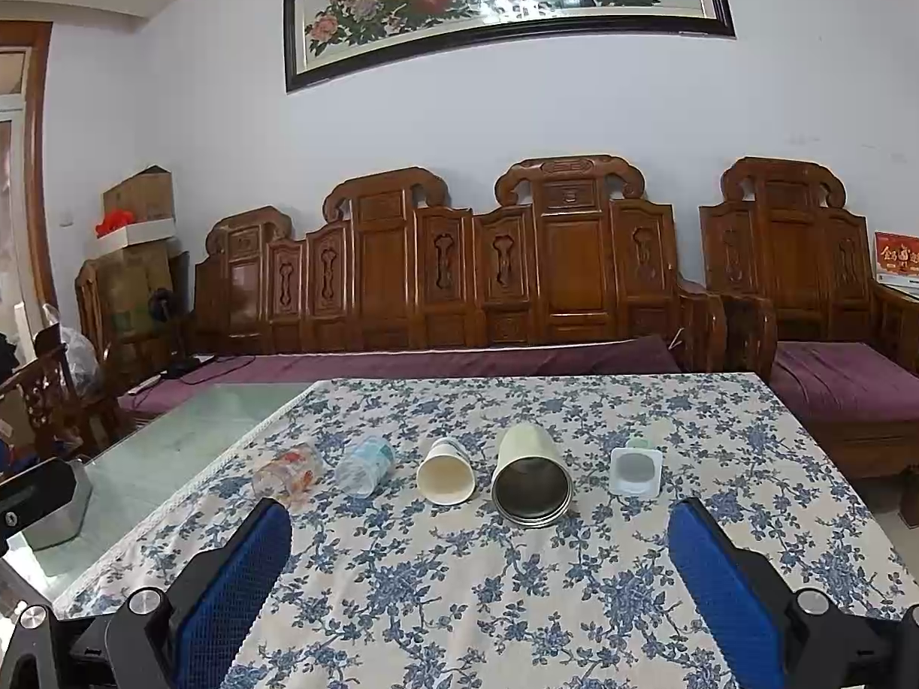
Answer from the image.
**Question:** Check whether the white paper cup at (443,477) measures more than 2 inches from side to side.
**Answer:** Yes.

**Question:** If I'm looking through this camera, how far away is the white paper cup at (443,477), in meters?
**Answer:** 0.564 meters.

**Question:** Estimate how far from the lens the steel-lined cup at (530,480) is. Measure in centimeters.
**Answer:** 53.0 centimeters.

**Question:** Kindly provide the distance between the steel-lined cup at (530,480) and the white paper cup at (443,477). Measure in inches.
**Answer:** 4.3 inches.

